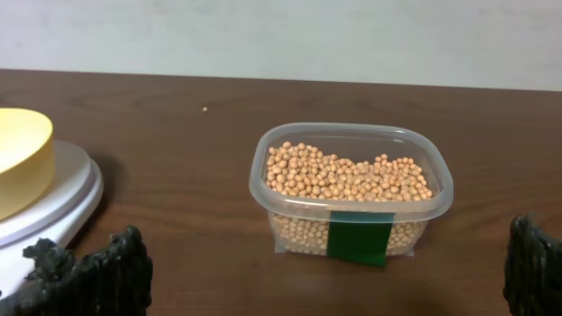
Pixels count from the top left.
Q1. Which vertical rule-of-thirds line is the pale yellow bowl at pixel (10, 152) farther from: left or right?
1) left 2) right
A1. 2) right

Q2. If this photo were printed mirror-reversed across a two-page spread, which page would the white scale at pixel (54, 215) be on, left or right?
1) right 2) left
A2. 1) right

